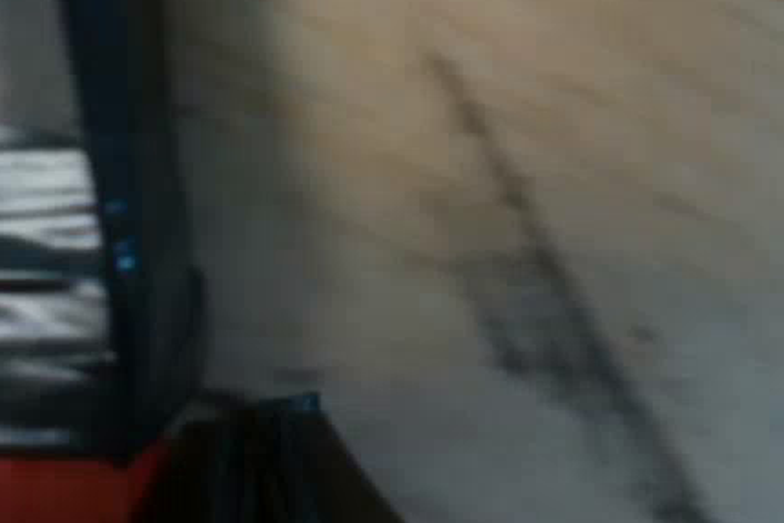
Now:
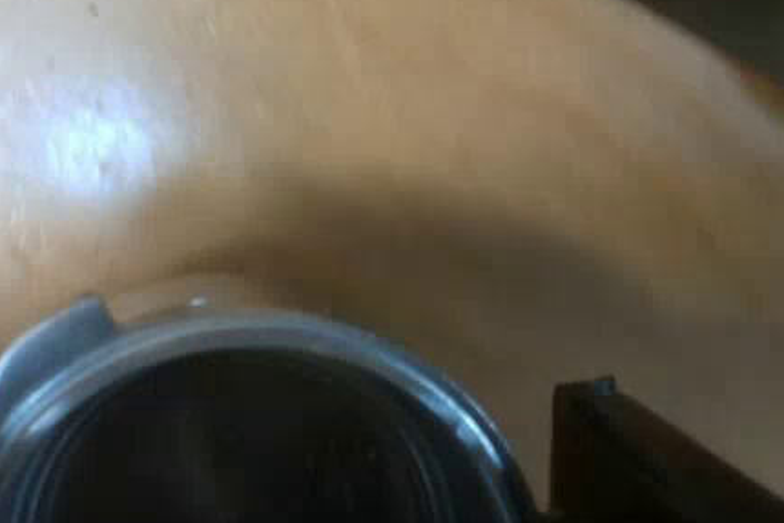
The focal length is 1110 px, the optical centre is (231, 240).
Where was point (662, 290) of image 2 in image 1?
out of view
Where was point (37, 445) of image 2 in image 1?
out of view
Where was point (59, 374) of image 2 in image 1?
out of view
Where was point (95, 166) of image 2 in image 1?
out of view
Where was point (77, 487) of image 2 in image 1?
out of view
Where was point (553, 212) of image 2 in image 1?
out of view
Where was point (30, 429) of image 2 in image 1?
out of view
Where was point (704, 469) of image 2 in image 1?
on the gripper
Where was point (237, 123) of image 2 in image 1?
out of view
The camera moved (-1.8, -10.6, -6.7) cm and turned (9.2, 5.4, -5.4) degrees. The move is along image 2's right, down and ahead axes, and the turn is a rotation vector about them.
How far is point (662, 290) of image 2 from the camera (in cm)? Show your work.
Match in image 1: out of view, so can't triangulate
Depth ≈ 14.8 cm
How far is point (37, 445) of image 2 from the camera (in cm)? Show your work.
Match in image 1: out of view, so can't triangulate
Depth ≈ 10.6 cm
